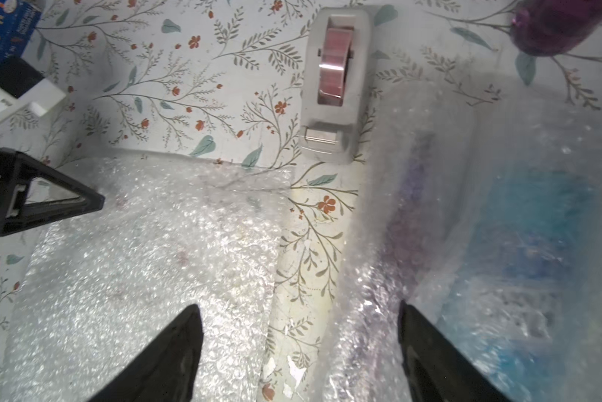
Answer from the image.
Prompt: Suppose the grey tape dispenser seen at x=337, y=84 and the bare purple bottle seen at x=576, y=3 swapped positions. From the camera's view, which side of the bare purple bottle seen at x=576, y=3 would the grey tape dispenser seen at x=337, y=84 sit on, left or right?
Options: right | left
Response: right

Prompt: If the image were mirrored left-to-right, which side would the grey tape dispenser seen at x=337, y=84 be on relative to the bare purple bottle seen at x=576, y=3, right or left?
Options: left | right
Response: right

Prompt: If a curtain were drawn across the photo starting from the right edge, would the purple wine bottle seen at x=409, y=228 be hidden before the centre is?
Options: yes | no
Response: yes

